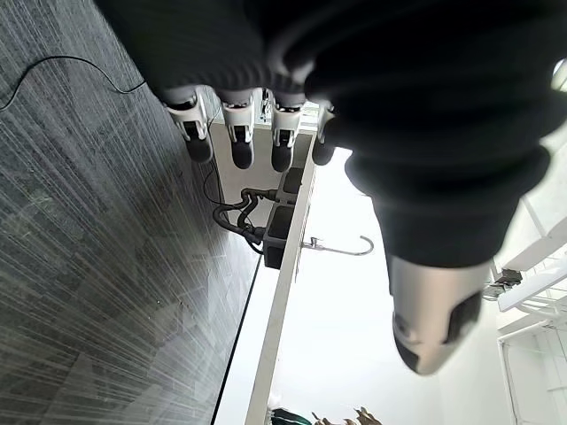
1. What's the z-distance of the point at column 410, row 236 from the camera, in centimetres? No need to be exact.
7 centimetres
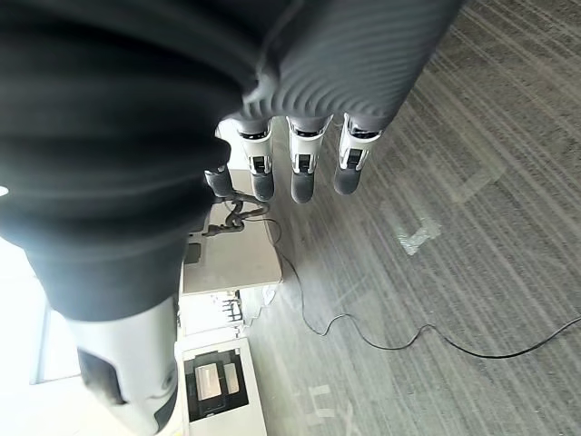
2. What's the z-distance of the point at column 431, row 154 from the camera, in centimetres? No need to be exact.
78 centimetres
